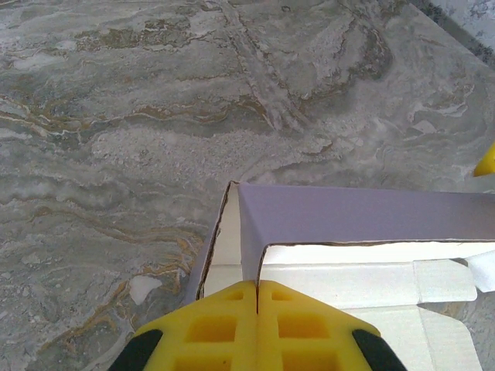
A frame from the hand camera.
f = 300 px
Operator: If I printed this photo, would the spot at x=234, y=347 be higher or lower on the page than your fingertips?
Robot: lower
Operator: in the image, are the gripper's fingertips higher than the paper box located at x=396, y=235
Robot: no
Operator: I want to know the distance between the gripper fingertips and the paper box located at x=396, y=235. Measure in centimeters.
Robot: 5.2cm
